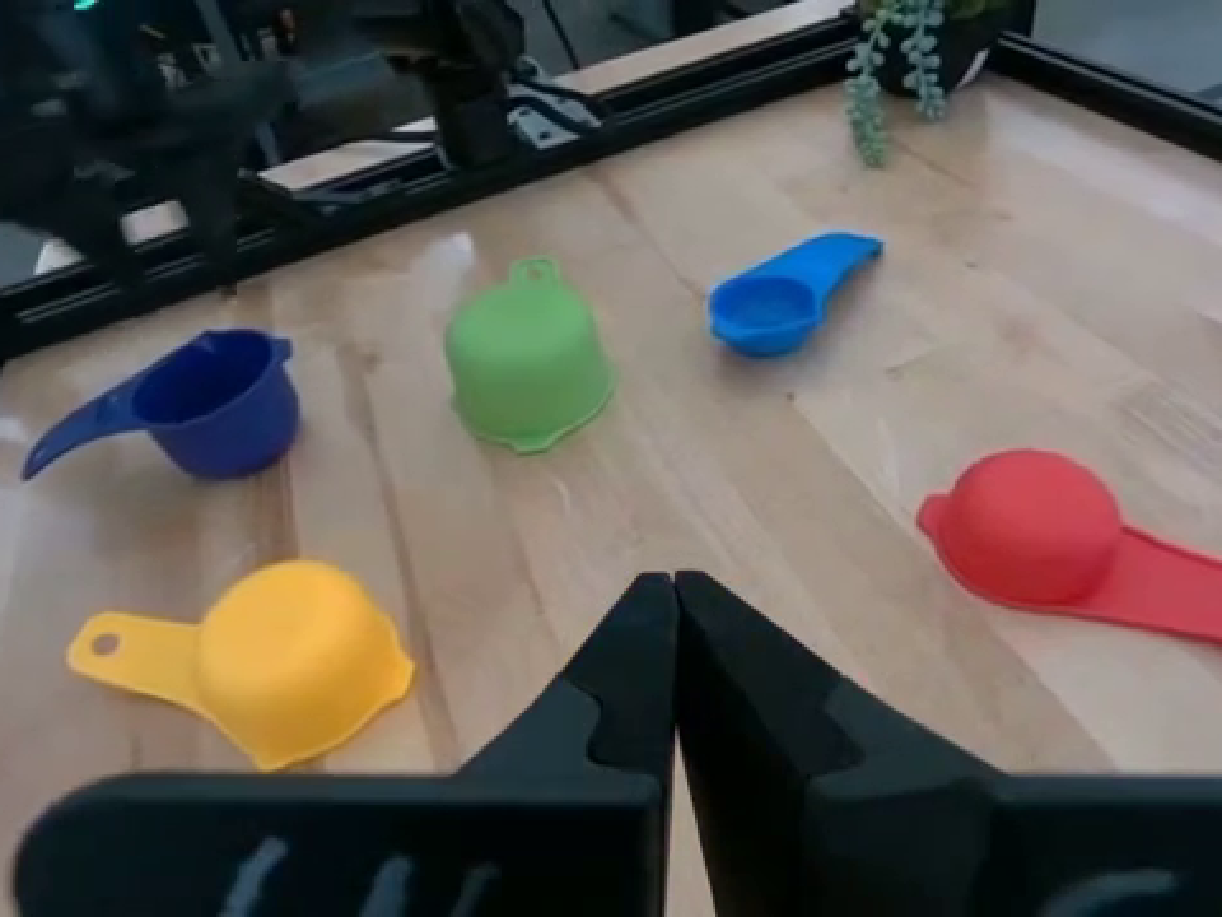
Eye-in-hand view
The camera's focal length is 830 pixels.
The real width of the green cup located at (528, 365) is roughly 80 millimetres.
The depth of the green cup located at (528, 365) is 369 millimetres.
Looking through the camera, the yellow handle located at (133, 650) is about 333 millimetres away.
